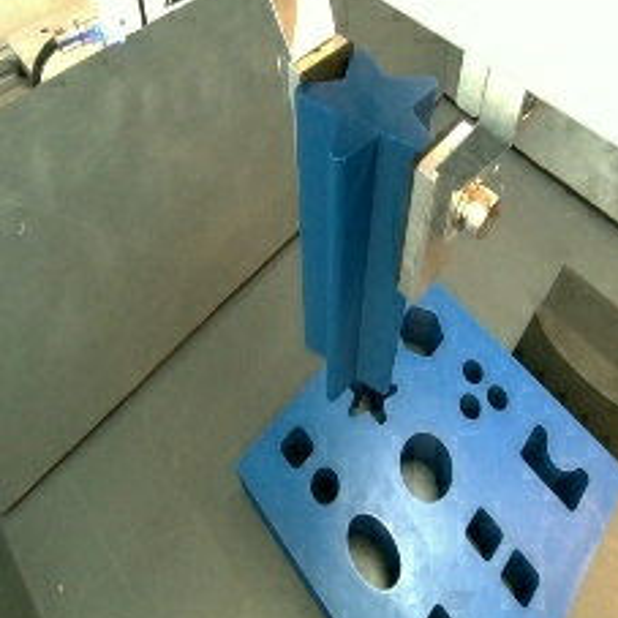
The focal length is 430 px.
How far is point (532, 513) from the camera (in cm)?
32.7
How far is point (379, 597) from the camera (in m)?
0.297
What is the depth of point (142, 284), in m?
0.402
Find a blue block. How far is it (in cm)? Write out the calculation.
Location: (518, 507)
Edge pixels: (330, 615), (549, 396)
Span in the image = sqrt((549 - 330)^2 + (615 - 396)^2) = 310 px
True span ≈ 22.9 cm
Depth = focal length * true span / span in the image = 430 * 22.9 / 310 = 31.8 cm
